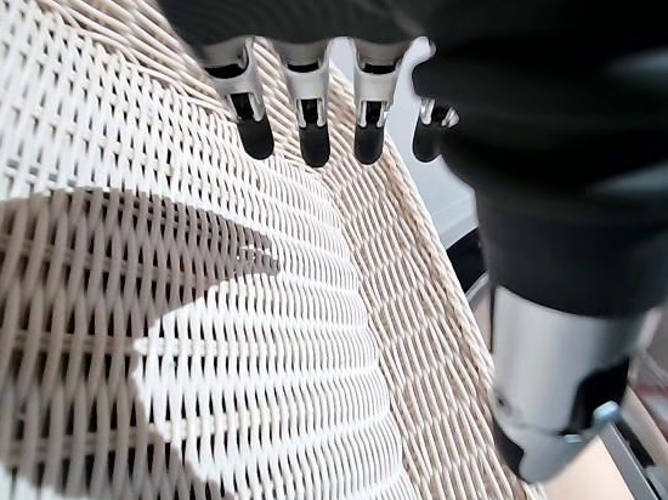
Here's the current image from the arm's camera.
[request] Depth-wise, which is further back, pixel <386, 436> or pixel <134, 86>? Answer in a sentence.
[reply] Of pixel <386, 436> and pixel <134, 86>, the camera is farther from pixel <386, 436>.
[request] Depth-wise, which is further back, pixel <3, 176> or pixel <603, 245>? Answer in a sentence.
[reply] Of pixel <3, 176> and pixel <603, 245>, the camera is farther from pixel <3, 176>.
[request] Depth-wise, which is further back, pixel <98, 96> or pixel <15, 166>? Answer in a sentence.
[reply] Of pixel <98, 96> and pixel <15, 166>, the camera is farther from pixel <98, 96>.
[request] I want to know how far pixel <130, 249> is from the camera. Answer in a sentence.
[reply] Pixel <130, 249> has a depth from the camera of 12.6 cm.
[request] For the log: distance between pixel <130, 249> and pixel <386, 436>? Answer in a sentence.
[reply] The estimated distance from pixel <386, 436> to pixel <130, 249> is 15.1 cm.
